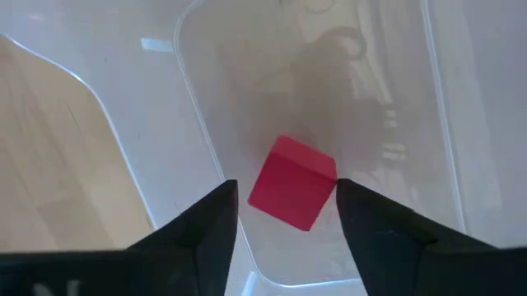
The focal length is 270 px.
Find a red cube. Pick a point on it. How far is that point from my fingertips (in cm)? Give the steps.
Where the fingertips would meet: pixel (289, 193), depth ≈ 10.9 cm
Red cube: pixel (293, 191), depth ≈ 11.1 cm
Ahead = object depth − fingertip depth = 11.1 − 10.9 = 0.2 cm
Right of the fingertips ≈ 0.2 cm
Down from the fingertips ≈ 0.0 cm
Straight-line distance = √(ahead² + right² + down²) = √(0.2² + 0.2² + 0.0²) = 0.3 cm
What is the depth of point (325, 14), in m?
0.122
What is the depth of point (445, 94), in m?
0.121
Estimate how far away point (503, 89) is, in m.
0.116
